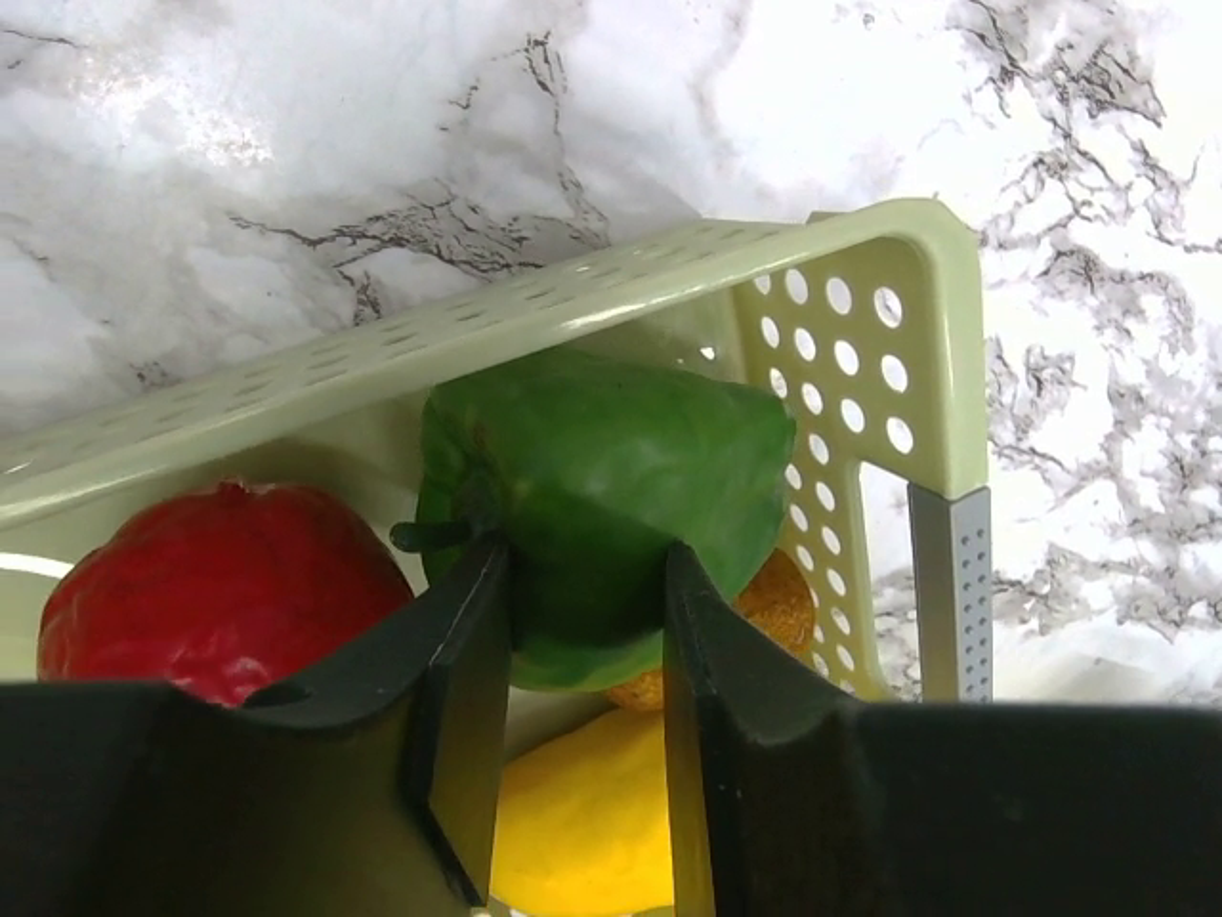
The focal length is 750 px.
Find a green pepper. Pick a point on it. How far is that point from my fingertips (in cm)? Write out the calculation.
Where the fingertips would meet: pixel (584, 562), depth ≈ 14.9 cm
Green pepper: pixel (600, 459), depth ≈ 13.0 cm
Forward = object depth - fingertip depth = 13.0 - 14.9 = -1.9 cm
Right of the fingertips ≈ 0.4 cm
Down from the fingertips ≈ -2.0 cm
Total distance = sqrt(forward^2 + right^2 + down^2) = sqrt((-1.9)^2 + 0.4^2 + (-2.0)^2) = 2.8 cm
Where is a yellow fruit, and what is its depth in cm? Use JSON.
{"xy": [583, 820], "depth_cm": 5.5}
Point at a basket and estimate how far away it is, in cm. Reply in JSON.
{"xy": [846, 314], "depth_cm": 16.2}
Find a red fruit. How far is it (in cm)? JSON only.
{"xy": [222, 591], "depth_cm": 14.0}
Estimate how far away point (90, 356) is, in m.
0.17
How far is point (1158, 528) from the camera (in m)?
0.32
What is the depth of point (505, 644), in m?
0.09
